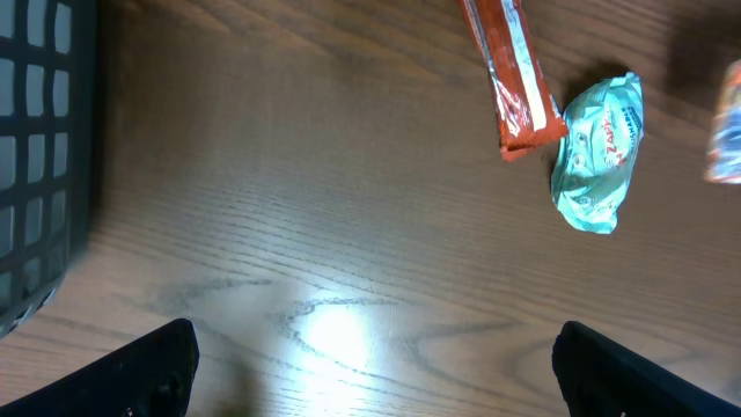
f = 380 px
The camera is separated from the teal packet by 28.3 centimetres.
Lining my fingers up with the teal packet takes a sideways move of 16.5 centimetres right.
